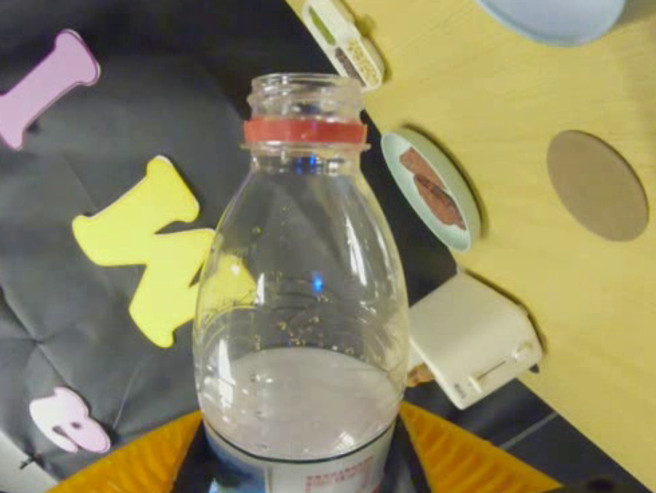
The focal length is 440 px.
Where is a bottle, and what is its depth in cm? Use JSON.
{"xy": [300, 338], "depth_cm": 9.6}
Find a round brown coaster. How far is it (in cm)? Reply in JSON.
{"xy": [597, 186], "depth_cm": 29.0}
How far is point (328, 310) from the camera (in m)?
0.096
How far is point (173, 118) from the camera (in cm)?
75.5
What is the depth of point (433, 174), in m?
0.548
